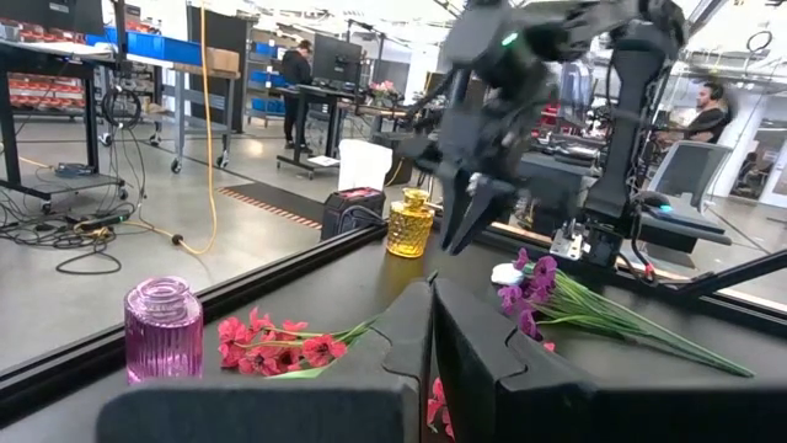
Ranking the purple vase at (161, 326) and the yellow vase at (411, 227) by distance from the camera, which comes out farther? the yellow vase
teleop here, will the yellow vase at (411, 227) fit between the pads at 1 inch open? no
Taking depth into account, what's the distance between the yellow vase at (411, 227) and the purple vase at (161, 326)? 40.1 centimetres
